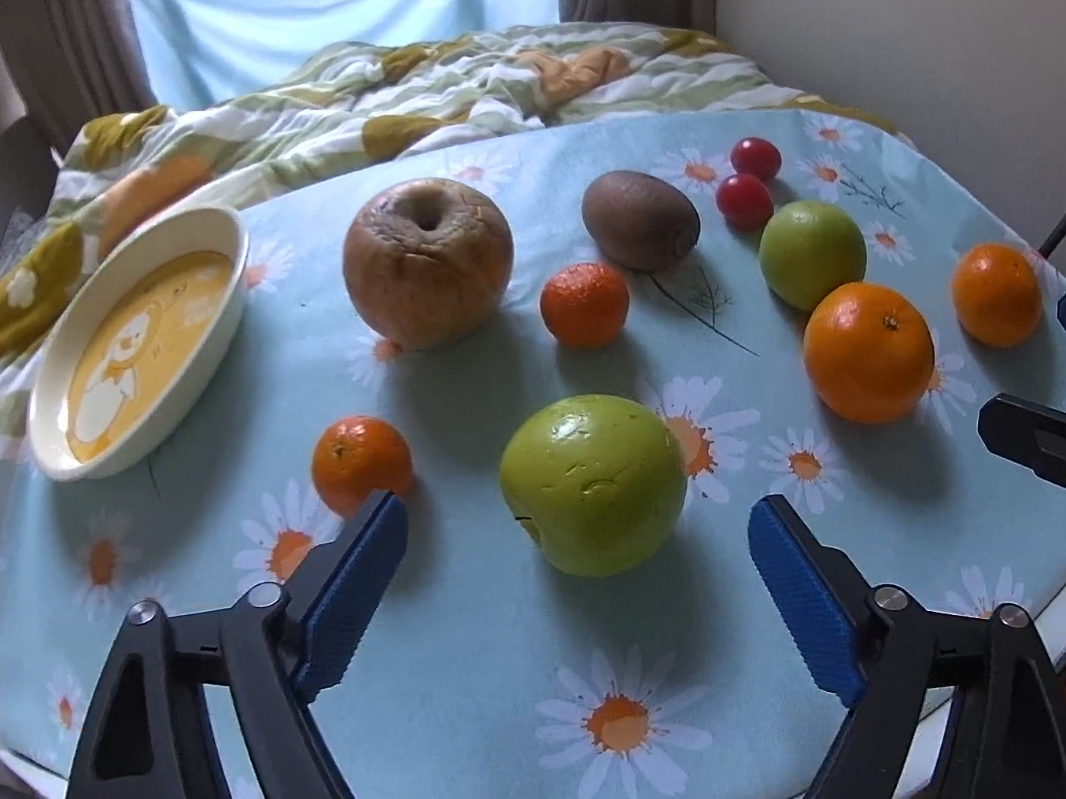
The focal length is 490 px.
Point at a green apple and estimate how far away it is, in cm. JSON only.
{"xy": [594, 480], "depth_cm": 11.9}
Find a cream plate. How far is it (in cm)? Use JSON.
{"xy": [171, 312], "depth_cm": 22.1}
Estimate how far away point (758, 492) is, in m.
0.165
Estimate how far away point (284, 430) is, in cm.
18.3
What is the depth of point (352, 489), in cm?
14.2
